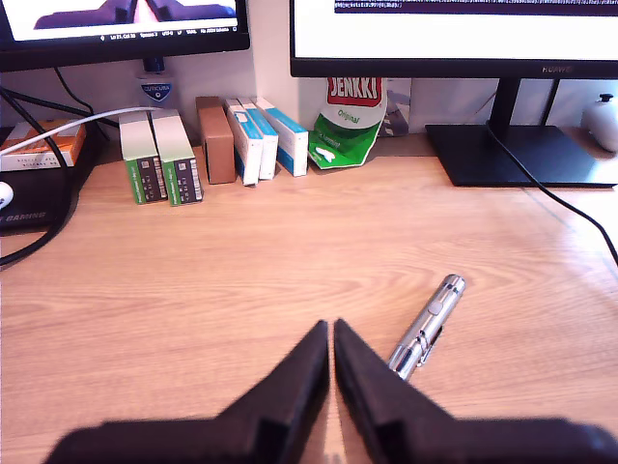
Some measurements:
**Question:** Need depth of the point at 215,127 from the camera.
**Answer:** 48.6 centimetres

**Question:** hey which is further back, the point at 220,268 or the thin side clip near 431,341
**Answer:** the point at 220,268

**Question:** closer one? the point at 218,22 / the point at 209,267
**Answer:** the point at 209,267

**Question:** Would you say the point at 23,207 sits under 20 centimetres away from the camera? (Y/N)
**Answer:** N

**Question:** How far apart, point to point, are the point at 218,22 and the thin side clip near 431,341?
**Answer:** 40.2 centimetres

